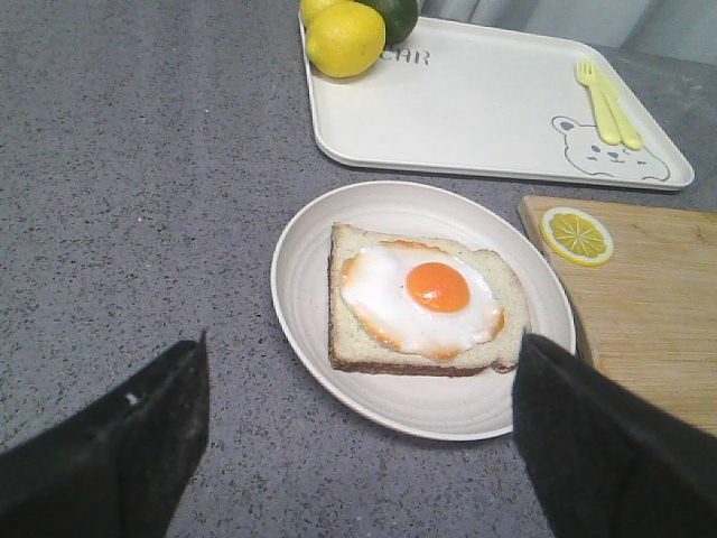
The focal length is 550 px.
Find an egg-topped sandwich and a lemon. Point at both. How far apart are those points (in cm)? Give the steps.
Egg-topped sandwich: at (421, 305), depth ≈ 34.2 cm
Lemon: at (574, 232), depth ≈ 43.5 cm
Gap across the image ≈ 13.9 cm
Depth gap = 43.5 − 34.2 = 9.3 cm
Total distance = √(gap across the image² + depth gap²) = √(13.9² + 9.3²) = 16.7 cm
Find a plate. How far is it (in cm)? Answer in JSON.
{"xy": [434, 408], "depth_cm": 32.1}
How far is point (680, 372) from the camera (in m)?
0.370
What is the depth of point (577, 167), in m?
0.526
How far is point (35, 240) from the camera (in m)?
0.341
